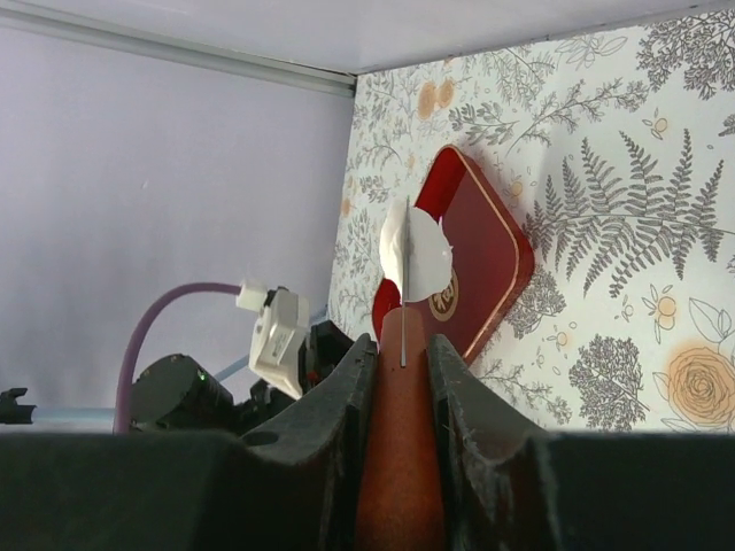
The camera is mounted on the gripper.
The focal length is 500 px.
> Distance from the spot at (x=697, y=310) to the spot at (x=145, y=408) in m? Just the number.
0.340
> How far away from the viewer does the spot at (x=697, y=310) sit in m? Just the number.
0.236
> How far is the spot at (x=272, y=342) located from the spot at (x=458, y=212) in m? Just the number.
0.210
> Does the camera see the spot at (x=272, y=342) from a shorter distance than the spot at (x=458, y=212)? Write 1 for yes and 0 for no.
1
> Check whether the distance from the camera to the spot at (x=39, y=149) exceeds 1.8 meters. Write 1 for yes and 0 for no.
0
